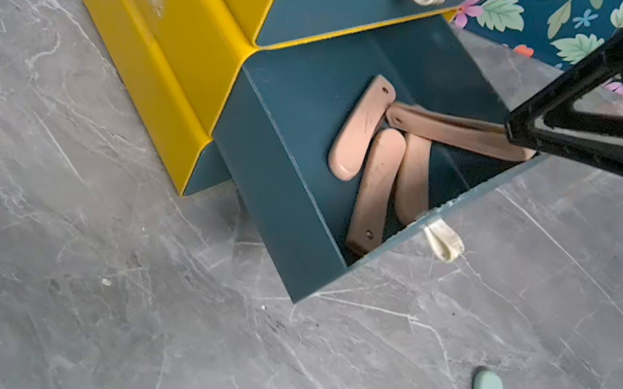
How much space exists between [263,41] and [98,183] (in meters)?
0.17

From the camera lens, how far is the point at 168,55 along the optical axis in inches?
11.02

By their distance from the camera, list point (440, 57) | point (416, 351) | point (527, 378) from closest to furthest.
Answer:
point (440, 57)
point (416, 351)
point (527, 378)

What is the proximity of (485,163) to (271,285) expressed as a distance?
17.5 centimetres

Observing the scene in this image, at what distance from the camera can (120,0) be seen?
30.7 centimetres

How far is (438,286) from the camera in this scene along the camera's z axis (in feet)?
1.35

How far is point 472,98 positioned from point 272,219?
0.592 feet

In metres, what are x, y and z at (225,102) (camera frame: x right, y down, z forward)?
(-0.048, -0.047, 0.249)

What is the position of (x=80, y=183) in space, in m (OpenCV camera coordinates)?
(-0.160, -0.008, 0.307)

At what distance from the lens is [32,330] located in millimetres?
258

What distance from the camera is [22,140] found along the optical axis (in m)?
0.30

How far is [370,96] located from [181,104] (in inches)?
5.41

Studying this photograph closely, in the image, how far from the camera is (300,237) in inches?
9.16

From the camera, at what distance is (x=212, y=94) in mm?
254

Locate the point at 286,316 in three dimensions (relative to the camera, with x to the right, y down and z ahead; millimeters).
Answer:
(-20, 80, 335)

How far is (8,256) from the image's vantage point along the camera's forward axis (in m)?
0.27

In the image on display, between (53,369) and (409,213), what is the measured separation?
232 millimetres

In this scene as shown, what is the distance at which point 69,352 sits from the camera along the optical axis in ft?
0.86

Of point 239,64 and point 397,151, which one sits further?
point 397,151

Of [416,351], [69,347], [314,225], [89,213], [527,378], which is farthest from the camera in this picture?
[527,378]

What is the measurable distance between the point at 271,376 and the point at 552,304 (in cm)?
29.3

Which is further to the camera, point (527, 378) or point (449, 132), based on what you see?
point (527, 378)
